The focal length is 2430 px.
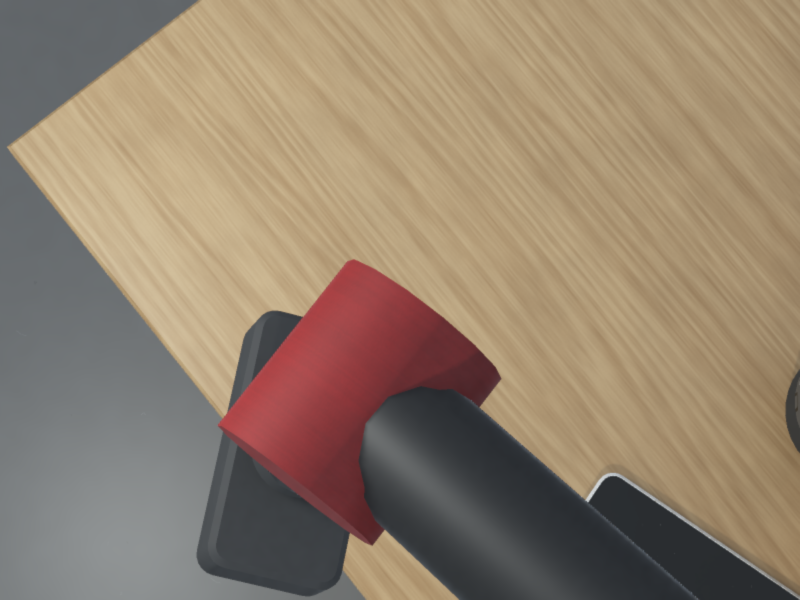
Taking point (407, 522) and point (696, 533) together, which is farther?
point (696, 533)

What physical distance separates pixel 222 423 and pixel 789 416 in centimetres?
66.2

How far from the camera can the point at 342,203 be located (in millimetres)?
1551

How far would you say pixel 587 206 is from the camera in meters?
1.550

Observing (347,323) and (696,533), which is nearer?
(347,323)

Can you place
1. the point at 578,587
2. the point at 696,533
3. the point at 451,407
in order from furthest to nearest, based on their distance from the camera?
1. the point at 696,533
2. the point at 451,407
3. the point at 578,587

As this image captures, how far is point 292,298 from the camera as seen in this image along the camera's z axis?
1540 millimetres

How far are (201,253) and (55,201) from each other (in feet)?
0.327

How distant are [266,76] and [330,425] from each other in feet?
2.283

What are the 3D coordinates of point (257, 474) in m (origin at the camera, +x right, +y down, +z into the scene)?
(-0.061, 0.075, 1.040)

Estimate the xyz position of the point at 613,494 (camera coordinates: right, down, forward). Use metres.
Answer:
(0.133, 0.121, 1.509)

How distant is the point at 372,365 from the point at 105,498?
4.211 feet

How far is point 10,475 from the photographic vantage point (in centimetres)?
215.7

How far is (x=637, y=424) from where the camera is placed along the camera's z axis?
5.002 feet

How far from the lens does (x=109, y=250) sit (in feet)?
5.073

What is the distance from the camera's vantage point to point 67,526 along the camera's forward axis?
214.9 centimetres

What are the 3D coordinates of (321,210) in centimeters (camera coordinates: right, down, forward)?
(-5.0, -5.7, 155.0)

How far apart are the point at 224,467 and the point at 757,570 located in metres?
0.555

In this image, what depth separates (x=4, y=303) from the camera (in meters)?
2.185

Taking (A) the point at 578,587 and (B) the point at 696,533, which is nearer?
(A) the point at 578,587

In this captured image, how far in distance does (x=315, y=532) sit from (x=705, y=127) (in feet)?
1.984

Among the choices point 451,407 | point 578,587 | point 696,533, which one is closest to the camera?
point 578,587

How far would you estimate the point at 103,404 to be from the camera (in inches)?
85.35
